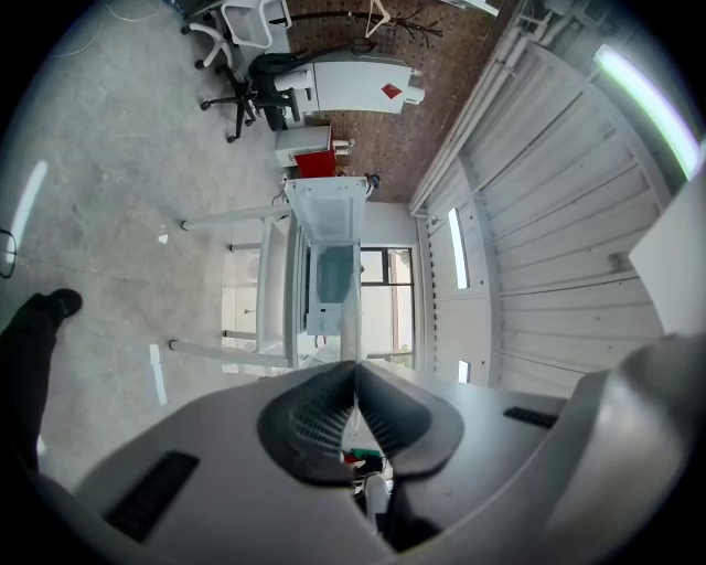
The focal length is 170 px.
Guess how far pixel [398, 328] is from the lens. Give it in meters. 3.506 m
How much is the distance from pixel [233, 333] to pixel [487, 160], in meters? 3.332 m
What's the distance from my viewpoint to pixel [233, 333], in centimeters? 103.5 cm
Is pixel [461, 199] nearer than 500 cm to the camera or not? yes
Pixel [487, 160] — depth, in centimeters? 155.8 cm
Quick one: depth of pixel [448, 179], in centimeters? 245.0 cm
